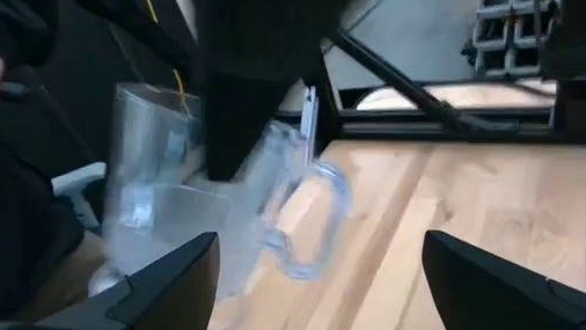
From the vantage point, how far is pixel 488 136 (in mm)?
537

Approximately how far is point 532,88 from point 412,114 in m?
0.192

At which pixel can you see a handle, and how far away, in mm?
(315, 222), 514 mm

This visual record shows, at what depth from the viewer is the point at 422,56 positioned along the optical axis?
9.602 ft

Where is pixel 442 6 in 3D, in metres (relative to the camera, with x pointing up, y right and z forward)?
(1.515, 1.432, 3.675)

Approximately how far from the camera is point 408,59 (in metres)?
2.961

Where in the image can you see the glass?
[173, 192]

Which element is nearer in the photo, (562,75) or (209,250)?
(209,250)

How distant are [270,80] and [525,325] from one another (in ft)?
0.265

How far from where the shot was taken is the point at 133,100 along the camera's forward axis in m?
0.124

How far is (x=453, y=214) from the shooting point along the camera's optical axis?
0.458 meters

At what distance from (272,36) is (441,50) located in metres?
3.110

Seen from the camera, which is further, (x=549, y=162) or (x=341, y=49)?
(x=341, y=49)

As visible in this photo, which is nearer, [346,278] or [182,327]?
[182,327]

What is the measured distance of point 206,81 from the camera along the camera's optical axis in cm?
10.2

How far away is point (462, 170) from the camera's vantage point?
515 mm

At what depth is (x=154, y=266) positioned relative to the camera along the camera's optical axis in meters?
0.079

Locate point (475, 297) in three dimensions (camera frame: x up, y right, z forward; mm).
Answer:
(-29, 40, 81)

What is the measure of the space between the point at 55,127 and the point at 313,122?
1594 millimetres
